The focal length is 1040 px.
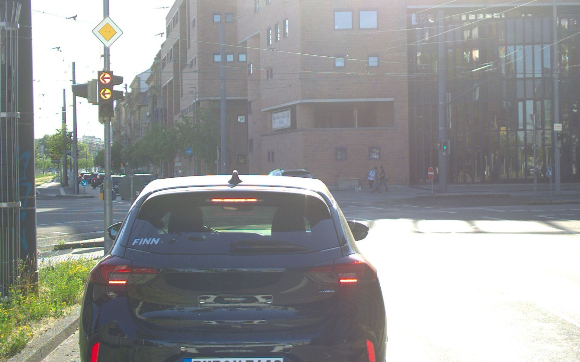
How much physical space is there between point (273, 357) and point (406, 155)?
69840 millimetres

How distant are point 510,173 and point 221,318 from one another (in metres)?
68.5

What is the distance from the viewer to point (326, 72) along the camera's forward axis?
74.6 metres

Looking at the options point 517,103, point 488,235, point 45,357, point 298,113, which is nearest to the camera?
point 45,357

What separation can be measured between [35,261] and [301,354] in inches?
245

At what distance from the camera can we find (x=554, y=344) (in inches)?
358

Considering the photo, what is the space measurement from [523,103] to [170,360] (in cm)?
6868

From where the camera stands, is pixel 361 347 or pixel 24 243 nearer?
pixel 361 347

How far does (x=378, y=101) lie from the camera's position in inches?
3013

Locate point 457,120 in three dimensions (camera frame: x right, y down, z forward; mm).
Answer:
(10875, -3652, 66366)

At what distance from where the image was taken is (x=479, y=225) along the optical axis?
2682 centimetres

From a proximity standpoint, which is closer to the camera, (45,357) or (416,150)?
(45,357)

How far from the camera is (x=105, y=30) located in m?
18.1

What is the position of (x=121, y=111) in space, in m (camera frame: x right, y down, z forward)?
(-2.89, -1.14, 17.98)

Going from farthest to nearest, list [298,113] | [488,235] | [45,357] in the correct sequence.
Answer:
[298,113] → [488,235] → [45,357]

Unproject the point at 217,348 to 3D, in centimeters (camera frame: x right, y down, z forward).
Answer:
(-36, 86, 522)

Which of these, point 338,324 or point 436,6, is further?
point 436,6

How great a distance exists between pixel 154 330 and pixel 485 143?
236 ft

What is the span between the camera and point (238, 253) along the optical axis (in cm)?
542

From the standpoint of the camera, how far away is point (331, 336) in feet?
17.4

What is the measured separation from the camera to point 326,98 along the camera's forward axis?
7466 centimetres

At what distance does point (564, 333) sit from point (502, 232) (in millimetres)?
15141

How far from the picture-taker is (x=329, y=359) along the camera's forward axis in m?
5.34
